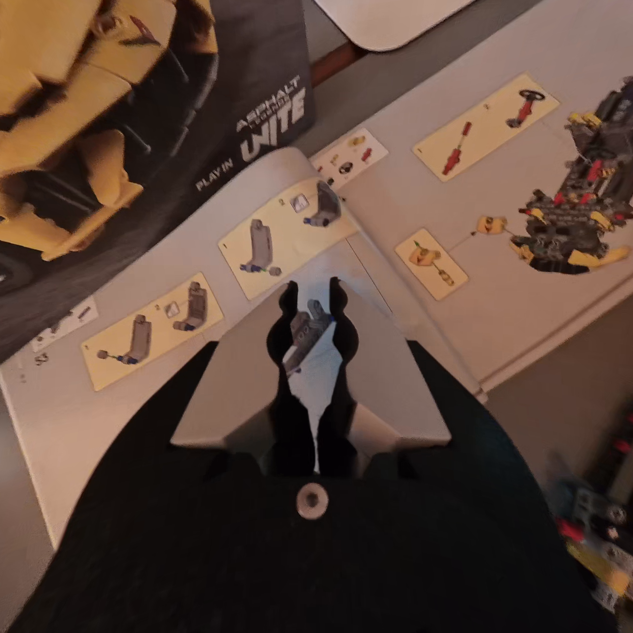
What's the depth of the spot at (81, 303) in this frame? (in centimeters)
Around 19.2 cm.
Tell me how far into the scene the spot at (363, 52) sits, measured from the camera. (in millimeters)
Around 207 mm.
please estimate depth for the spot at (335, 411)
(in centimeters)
Around 15.2 cm.
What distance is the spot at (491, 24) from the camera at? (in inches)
Around 7.8 in.
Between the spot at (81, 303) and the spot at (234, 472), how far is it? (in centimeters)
Around 20.8 cm.
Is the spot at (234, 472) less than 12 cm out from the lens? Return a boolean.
True
